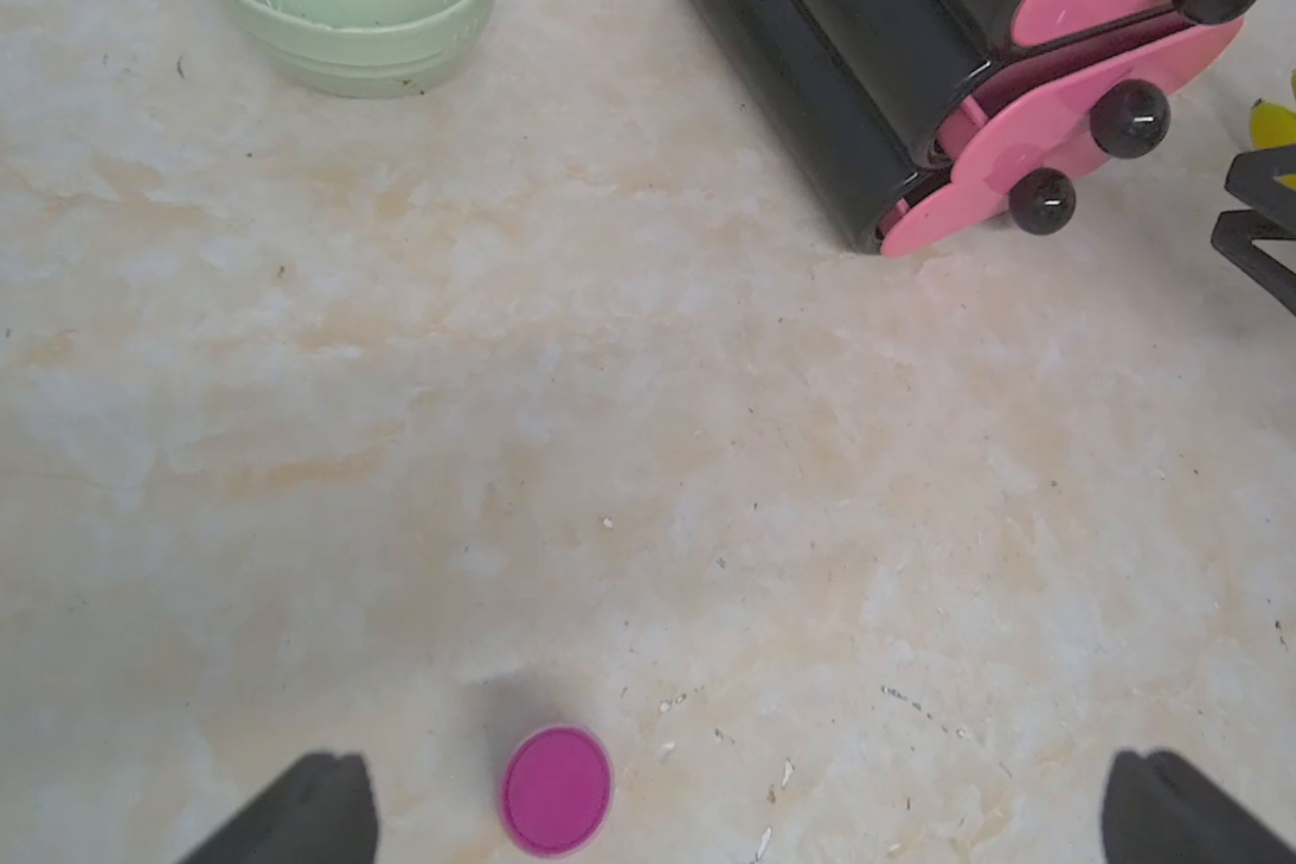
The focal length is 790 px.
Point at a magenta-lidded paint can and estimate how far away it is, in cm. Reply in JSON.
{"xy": [558, 789], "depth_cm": 22.6}
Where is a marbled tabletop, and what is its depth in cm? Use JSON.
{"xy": [658, 433], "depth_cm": 31.2}
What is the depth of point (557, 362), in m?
0.315
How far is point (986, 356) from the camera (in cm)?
36.9
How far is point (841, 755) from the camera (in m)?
0.278
